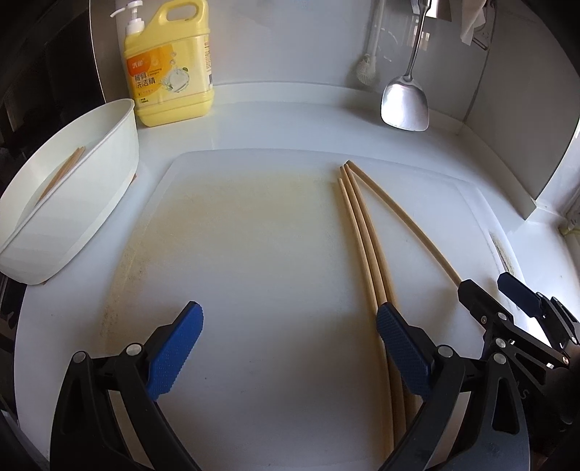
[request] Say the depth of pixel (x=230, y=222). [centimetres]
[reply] Around 16.1 centimetres.
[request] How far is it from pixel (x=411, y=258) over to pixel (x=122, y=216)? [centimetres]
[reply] Around 26.4 centimetres.
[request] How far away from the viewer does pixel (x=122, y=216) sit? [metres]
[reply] Around 0.176 metres.
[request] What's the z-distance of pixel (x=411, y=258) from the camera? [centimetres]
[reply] Around 15.0 centimetres.
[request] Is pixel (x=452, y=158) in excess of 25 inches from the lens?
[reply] Nope.
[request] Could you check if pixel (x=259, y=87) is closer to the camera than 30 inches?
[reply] Yep.
